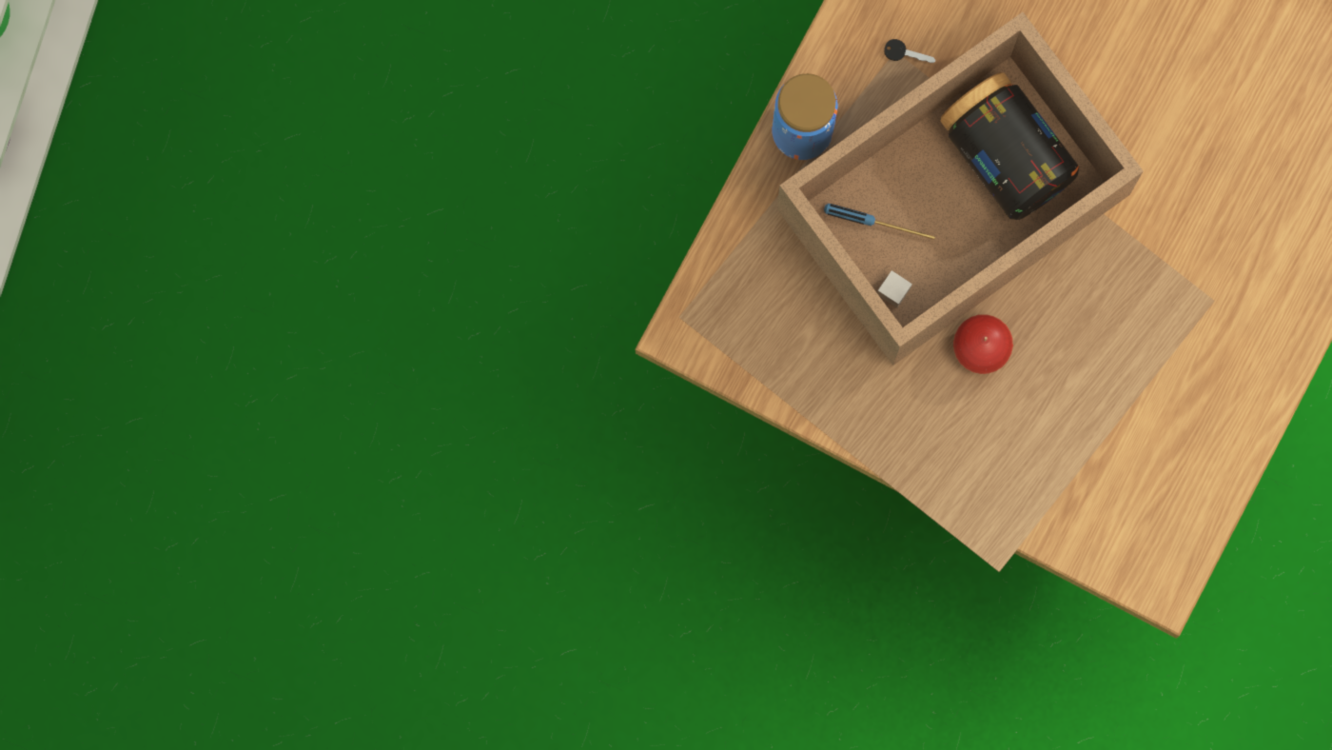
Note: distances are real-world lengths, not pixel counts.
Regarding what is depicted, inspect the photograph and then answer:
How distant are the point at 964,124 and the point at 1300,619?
106.7 centimetres

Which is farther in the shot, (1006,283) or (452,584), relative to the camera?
(452,584)

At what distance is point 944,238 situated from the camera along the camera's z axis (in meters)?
4.271

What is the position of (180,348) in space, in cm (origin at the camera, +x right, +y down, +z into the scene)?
(-58.4, -3.1, 505.7)

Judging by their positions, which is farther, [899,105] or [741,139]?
[741,139]

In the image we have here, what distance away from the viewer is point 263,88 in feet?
16.752

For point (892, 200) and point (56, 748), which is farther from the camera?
point (56, 748)

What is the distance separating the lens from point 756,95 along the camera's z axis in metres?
5.105

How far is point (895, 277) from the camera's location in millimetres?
4240

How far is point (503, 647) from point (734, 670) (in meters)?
0.275

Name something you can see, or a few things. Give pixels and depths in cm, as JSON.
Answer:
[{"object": "key", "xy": [901, 51], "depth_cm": 430.0}]

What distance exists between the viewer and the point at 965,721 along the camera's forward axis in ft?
16.370

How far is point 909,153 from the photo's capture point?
4.284 m

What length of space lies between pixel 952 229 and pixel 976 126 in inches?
4.85

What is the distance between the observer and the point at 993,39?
164.68 inches

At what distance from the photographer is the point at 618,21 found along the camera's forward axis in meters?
5.119

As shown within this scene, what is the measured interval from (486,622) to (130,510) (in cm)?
44.7

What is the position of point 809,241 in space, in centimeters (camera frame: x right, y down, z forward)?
(14.4, -13.4, 422.3)
